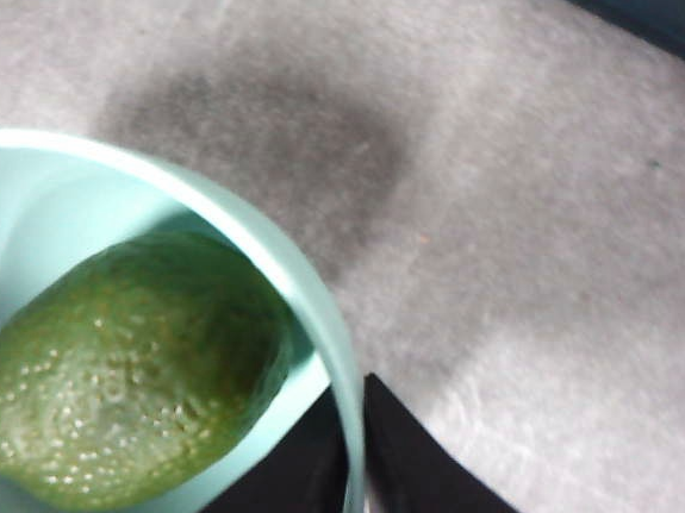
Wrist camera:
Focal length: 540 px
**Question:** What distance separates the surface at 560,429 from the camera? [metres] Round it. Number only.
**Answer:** 0.14

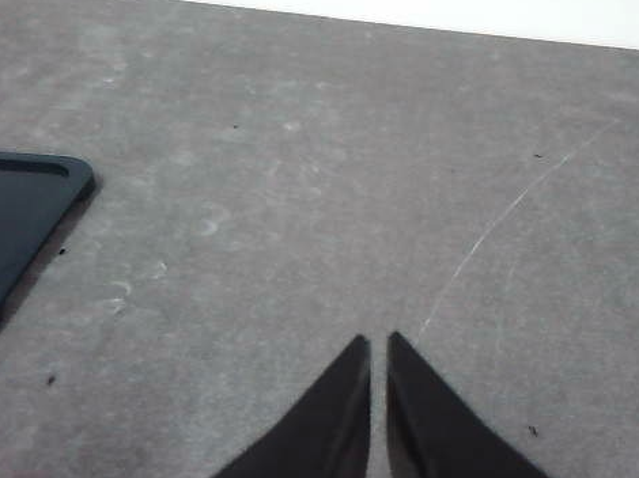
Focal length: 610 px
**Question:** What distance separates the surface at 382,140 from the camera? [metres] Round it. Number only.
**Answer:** 0.45

